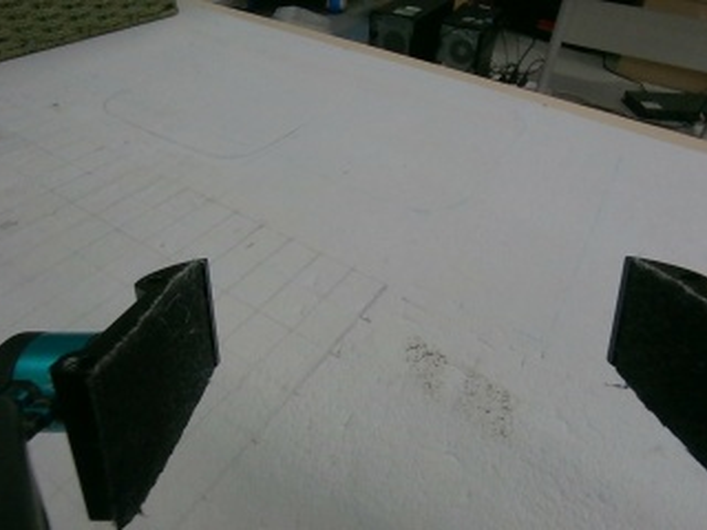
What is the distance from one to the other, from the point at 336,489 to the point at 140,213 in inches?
7.27

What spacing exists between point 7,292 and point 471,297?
21.3cm

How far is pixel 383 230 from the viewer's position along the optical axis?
263mm

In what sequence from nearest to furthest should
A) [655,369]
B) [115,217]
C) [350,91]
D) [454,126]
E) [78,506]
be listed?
[655,369], [78,506], [115,217], [454,126], [350,91]

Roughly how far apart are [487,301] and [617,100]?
2243mm

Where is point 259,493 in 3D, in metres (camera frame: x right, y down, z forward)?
(-0.031, 0.075, 0.158)

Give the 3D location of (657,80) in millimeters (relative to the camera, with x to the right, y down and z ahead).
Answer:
(1390, -845, 2154)

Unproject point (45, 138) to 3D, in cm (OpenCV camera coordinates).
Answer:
(-20.4, -8.4, 31.9)

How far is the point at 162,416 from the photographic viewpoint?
8.0 cm

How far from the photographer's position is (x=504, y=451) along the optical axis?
0.17 meters

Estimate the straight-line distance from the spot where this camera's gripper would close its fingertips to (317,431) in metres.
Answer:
0.09

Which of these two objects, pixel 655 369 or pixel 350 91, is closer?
pixel 655 369

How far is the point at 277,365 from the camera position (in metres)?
0.20

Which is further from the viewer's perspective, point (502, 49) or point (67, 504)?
point (502, 49)

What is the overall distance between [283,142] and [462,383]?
0.690 feet

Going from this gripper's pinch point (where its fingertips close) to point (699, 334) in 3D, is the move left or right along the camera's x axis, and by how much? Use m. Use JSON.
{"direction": "right", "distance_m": 0.044}

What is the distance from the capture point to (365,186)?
295mm

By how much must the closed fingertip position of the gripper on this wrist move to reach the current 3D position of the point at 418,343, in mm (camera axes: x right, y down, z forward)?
(17, 28, 95)

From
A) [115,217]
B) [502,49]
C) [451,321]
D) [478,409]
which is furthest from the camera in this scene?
[502,49]

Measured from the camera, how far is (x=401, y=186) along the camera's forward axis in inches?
11.70

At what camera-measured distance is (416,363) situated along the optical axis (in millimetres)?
200

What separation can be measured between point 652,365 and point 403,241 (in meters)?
0.18

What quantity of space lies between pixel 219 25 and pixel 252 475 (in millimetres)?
483

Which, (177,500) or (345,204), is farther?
(345,204)

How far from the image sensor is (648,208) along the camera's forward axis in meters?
0.29

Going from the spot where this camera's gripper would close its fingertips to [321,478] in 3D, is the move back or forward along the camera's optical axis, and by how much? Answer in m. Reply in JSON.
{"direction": "forward", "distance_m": 0.051}

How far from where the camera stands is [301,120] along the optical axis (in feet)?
1.16
